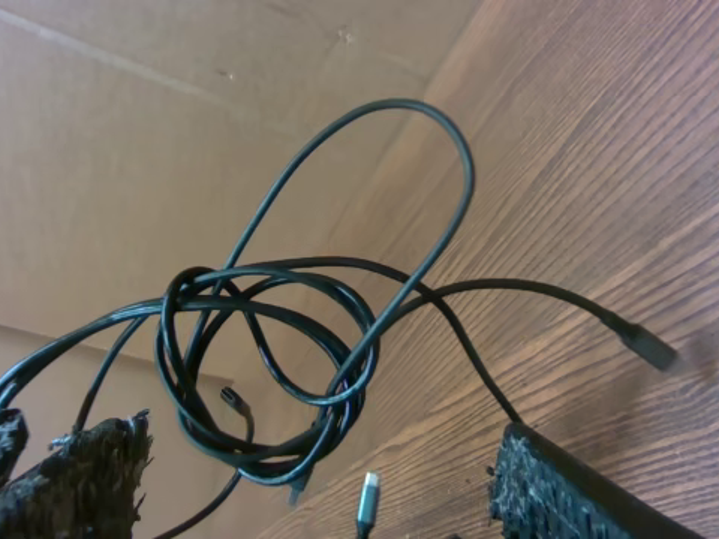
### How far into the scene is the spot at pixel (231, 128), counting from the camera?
62.5 centimeters

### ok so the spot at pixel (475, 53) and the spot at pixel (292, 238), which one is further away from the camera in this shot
the spot at pixel (292, 238)

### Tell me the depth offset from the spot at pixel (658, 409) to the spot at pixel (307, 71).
32.7 centimeters

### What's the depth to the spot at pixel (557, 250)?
33.6 centimeters

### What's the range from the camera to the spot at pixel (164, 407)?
103.3 centimeters

